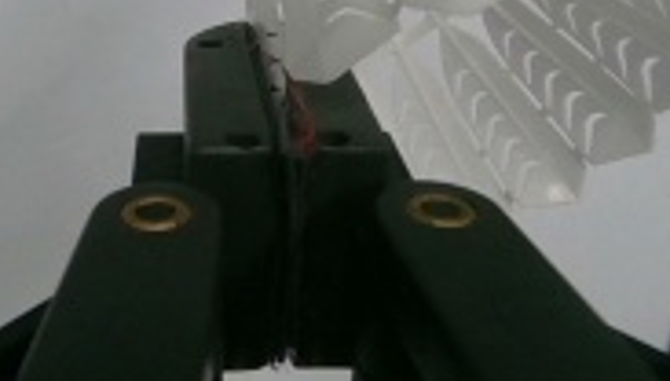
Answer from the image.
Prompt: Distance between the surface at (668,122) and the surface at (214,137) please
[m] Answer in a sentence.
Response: A string stretched from the surface at (668,122) to the surface at (214,137) would measure 0.202 m.

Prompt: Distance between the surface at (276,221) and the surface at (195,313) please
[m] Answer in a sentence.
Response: A string stretched from the surface at (276,221) to the surface at (195,313) would measure 0.024 m.

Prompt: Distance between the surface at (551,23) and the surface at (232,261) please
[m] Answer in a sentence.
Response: A string stretched from the surface at (551,23) to the surface at (232,261) would measure 0.050 m.

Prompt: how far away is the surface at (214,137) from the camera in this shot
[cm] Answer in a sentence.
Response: The z-distance from the camera to the surface at (214,137) is 8.8 cm.

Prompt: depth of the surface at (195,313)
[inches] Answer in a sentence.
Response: The surface at (195,313) appears at a camera distance of 2.6 in.

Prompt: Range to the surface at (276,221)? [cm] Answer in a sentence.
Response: The camera is separated from the surface at (276,221) by 8.8 cm.

